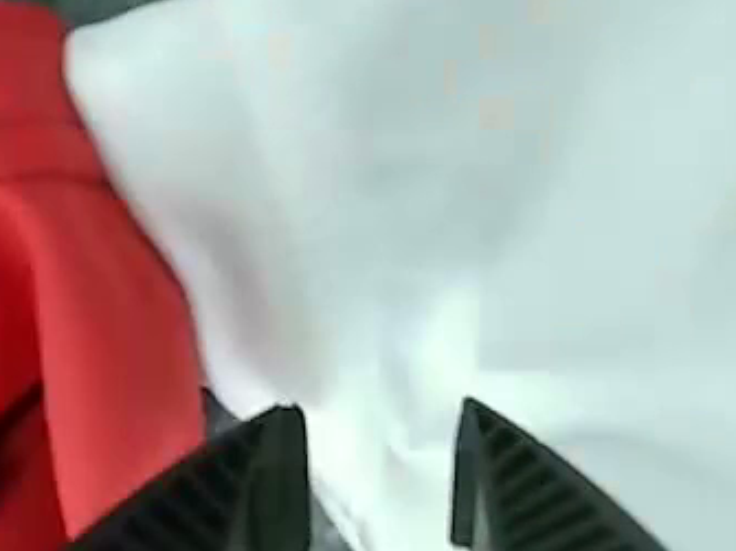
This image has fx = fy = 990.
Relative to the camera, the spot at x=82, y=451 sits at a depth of 11.8 centimetres.
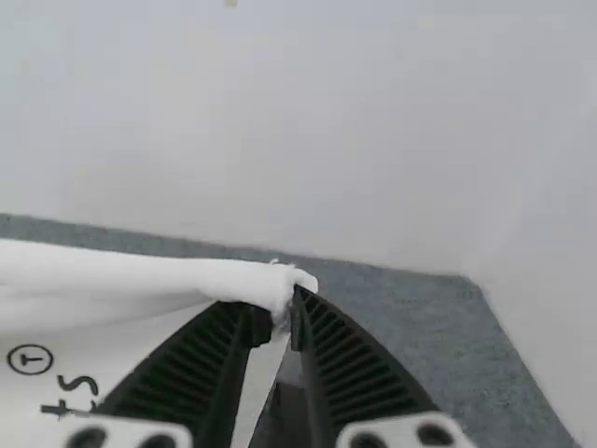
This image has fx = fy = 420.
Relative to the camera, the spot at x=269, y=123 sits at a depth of 53.2 centimetres.
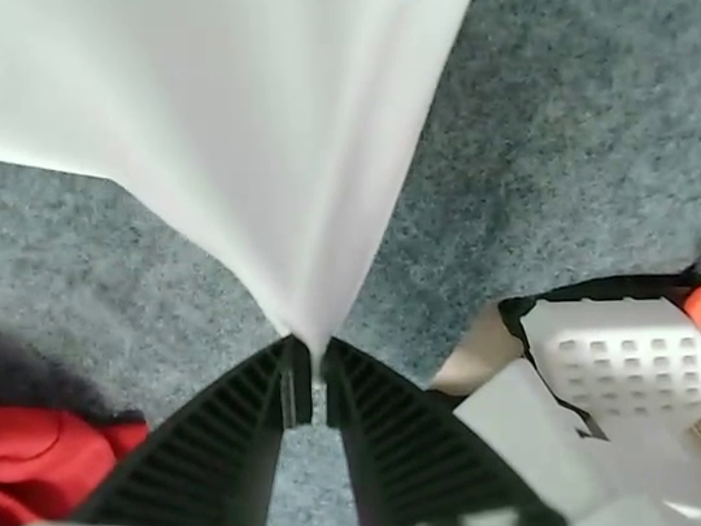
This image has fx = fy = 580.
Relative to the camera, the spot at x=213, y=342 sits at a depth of 17.2 centimetres.
